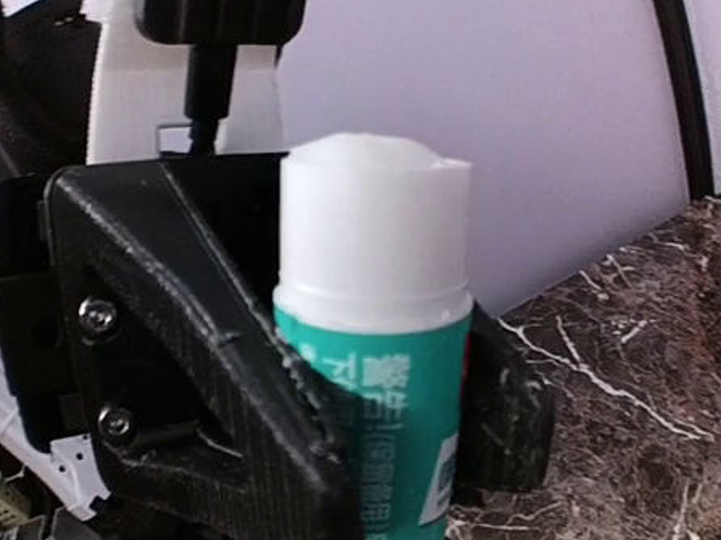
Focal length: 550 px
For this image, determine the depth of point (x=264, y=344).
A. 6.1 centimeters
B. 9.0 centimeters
A.
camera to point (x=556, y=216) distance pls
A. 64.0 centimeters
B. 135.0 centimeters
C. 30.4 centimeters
A.
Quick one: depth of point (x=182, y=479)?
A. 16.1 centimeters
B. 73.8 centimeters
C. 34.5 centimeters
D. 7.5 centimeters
D.
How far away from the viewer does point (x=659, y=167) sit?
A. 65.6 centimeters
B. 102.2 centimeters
A.
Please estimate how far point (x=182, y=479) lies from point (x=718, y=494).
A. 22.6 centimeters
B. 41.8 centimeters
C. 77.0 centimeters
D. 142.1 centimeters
B.
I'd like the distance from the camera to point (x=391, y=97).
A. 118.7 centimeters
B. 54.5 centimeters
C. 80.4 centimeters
B.
